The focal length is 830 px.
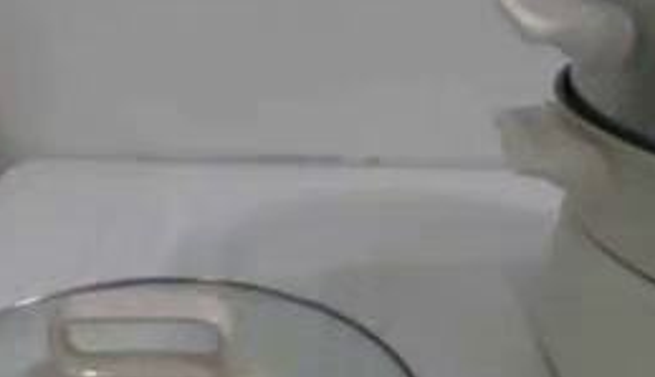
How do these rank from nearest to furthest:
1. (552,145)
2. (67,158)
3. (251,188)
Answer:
(552,145) < (251,188) < (67,158)

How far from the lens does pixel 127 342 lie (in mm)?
385

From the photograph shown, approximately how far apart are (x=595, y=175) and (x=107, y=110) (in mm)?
473

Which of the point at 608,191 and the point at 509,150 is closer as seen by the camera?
the point at 608,191

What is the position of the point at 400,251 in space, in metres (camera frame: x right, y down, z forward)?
(0.050, 0.045, 0.589)

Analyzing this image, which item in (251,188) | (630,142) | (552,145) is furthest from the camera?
(251,188)

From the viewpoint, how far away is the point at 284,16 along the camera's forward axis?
70.2cm

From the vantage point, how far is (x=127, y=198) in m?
0.656

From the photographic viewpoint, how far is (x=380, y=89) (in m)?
0.726

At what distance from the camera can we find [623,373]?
38.3 centimetres

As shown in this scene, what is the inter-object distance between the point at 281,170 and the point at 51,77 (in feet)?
0.706

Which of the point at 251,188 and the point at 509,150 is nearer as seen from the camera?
the point at 509,150

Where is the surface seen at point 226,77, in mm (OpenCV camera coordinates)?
(-88, -94, 718)

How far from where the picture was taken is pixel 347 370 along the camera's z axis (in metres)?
0.445

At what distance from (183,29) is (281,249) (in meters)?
0.229

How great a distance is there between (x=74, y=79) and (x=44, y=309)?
282 millimetres

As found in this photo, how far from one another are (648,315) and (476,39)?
0.388 meters

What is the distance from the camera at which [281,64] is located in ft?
2.349

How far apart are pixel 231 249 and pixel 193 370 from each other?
204 millimetres

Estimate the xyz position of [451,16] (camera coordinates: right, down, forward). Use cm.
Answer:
(10.0, -13.9, 70.6)

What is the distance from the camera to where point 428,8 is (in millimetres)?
703

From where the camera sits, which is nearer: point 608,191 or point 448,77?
point 608,191

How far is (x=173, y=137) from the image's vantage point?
736 mm
